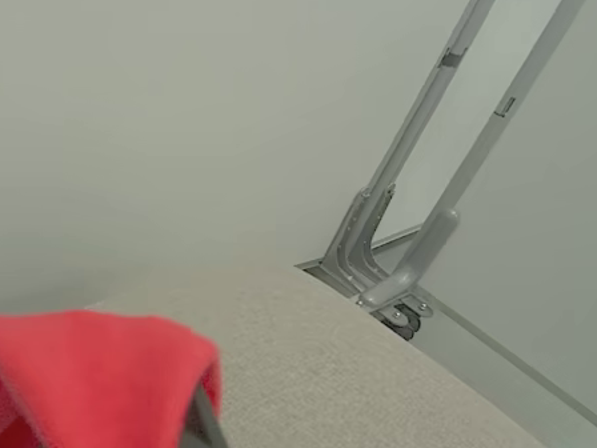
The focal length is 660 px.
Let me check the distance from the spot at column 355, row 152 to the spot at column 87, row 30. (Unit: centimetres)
Somewhere around 59.3 centimetres.
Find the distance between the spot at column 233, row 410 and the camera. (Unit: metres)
I'd say 0.431 metres.
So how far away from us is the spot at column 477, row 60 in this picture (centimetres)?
The camera is 114.5 centimetres from the spot at column 477, row 60.
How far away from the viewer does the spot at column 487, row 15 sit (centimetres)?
Roughly 109.6 centimetres from the viewpoint.
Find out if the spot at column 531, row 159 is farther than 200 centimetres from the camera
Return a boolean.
False
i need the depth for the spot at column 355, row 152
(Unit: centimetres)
Close to 114.2 centimetres.
